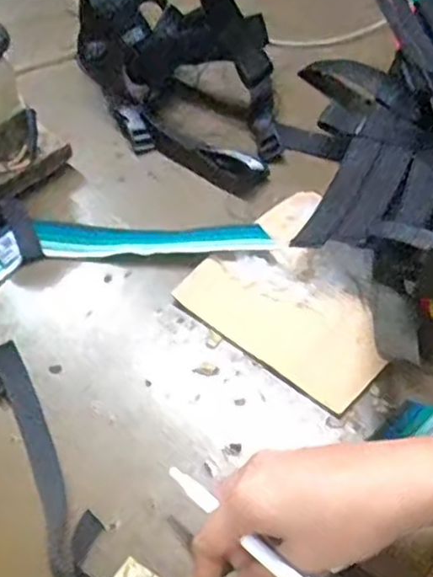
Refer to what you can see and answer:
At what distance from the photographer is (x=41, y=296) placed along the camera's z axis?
506 millimetres

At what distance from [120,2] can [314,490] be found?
1.477ft

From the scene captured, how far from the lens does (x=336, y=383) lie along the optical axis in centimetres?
43.3

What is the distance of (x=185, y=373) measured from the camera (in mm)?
449

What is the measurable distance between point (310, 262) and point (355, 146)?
124 mm

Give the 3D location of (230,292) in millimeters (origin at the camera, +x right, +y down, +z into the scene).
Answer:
(12, 5, 490)

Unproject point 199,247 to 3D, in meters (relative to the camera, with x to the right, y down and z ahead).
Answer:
(-0.011, -0.029, 0.515)

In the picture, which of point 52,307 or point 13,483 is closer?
point 13,483

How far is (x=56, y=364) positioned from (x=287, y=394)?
16.0 centimetres

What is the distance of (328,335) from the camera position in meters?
0.46

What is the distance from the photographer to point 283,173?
58.4cm

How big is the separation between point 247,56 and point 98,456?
364 millimetres

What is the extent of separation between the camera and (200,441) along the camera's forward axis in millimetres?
415

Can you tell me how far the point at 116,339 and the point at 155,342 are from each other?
2.8 cm

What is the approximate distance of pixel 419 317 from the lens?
42.5 cm

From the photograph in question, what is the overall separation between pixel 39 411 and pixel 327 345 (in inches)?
7.73

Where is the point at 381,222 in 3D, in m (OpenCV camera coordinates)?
(0.113, -0.043, 0.454)

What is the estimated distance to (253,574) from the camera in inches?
13.10

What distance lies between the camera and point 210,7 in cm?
59.1
